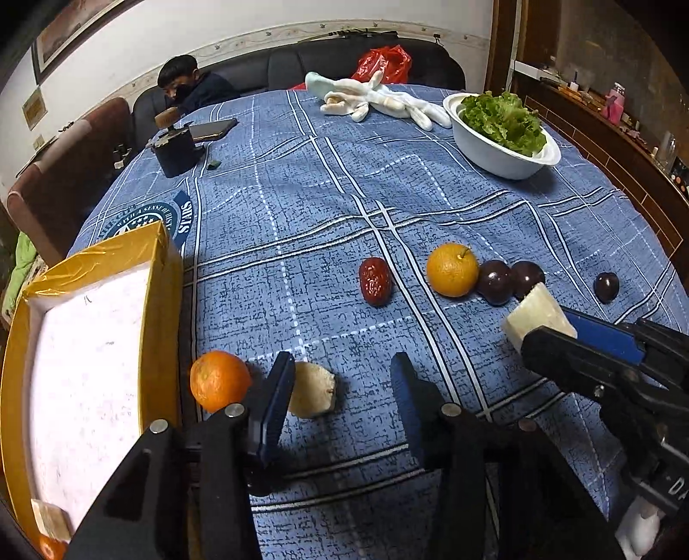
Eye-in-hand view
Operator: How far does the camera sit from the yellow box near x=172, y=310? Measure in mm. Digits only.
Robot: 147
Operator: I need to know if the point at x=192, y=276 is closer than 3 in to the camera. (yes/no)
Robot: No.
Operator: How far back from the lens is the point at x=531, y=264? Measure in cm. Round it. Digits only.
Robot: 15
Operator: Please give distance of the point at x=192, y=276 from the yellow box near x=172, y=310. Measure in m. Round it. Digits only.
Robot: 0.04
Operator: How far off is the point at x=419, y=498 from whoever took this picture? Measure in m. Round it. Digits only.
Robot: 0.10
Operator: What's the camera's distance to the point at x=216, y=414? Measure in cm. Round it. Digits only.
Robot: 7
